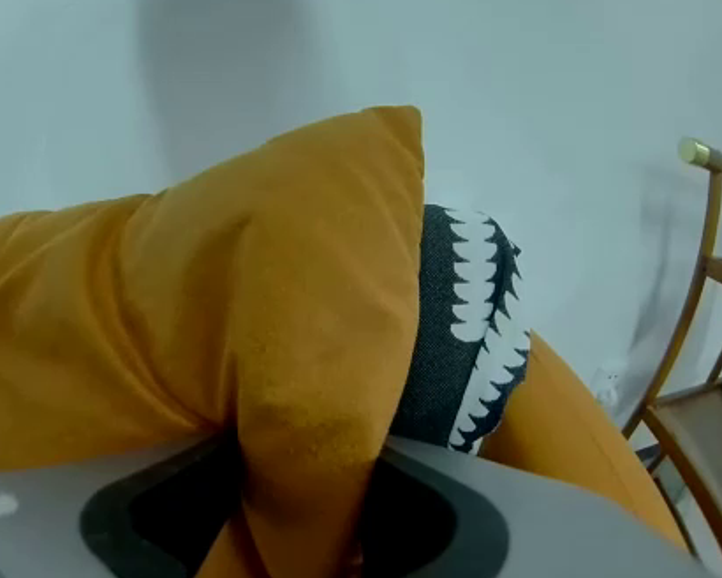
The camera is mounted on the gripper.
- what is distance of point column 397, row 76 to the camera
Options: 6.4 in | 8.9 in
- 8.9 in
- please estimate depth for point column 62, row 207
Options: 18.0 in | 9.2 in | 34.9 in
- 9.2 in
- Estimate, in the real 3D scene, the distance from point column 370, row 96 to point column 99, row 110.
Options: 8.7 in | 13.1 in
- 13.1 in
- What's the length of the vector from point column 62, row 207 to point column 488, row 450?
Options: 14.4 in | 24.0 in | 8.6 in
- 24.0 in
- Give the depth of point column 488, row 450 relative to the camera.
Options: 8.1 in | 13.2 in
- 8.1 in
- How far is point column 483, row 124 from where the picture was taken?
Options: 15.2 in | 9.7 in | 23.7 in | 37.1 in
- 9.7 in
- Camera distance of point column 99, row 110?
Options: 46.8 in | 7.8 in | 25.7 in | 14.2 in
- 7.8 in
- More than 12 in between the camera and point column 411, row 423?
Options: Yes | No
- No
